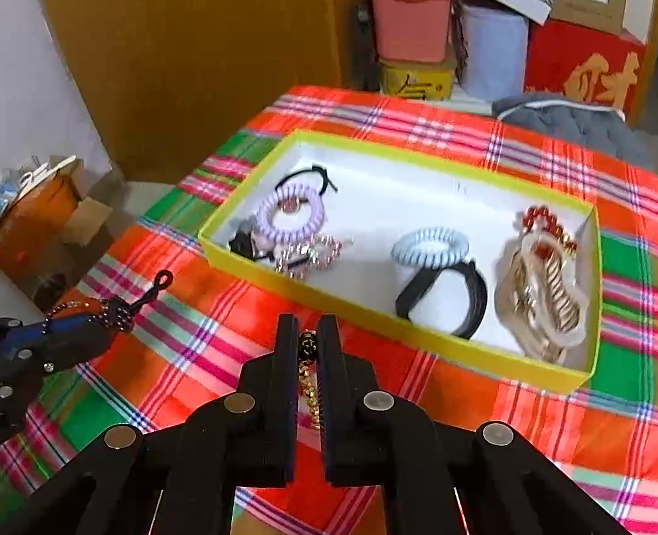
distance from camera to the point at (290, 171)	0.35 m.
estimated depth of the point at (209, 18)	0.65 m.
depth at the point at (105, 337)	0.17 m.
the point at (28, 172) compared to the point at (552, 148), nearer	The point at (552, 148).
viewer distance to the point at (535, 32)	0.78 m.
